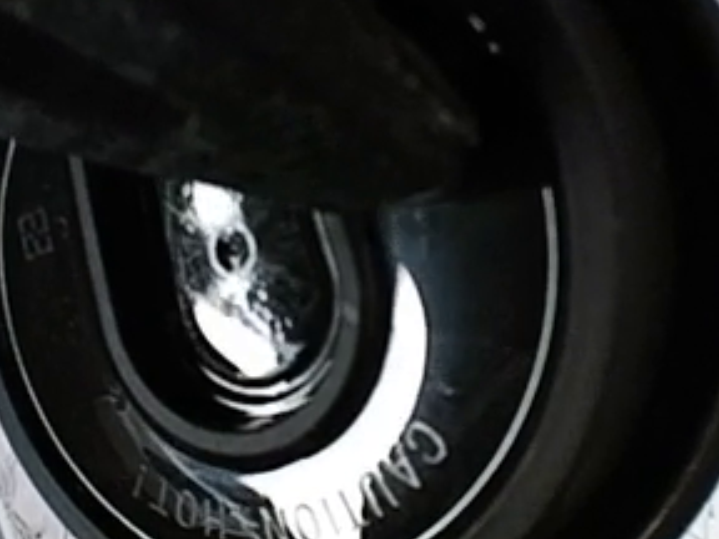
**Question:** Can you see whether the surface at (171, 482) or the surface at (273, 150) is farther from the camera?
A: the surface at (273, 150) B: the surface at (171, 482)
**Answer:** B

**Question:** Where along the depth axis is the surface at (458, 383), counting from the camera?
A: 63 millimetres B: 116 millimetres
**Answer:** A

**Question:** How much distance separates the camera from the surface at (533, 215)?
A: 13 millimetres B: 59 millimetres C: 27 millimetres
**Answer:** B

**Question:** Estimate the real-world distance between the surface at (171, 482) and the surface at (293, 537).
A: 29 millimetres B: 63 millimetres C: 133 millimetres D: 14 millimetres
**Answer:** D

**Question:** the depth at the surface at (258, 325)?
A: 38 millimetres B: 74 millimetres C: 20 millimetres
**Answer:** B

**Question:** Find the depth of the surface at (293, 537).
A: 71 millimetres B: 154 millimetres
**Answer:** A

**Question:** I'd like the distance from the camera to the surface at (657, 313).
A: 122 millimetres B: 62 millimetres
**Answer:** B

